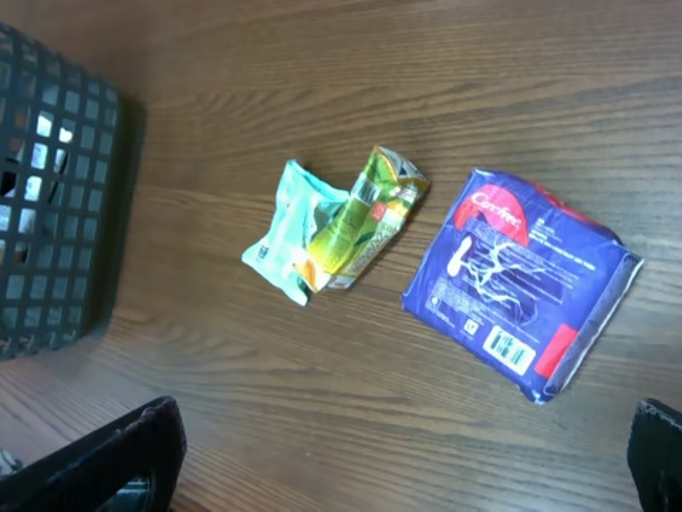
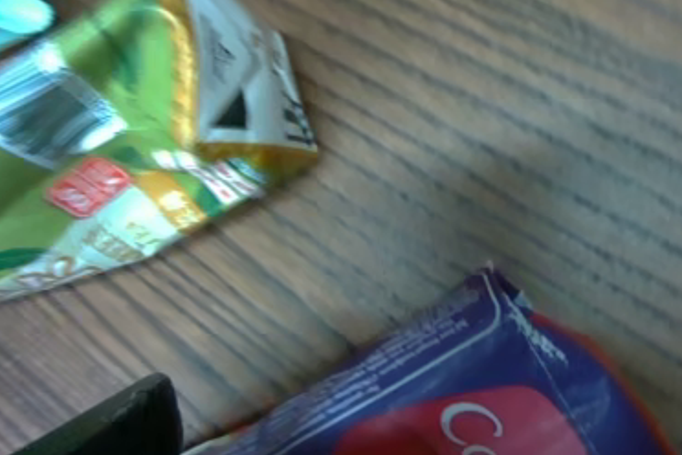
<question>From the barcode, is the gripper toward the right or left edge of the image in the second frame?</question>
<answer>right</answer>
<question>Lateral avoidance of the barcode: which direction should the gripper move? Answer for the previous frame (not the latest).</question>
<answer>left</answer>
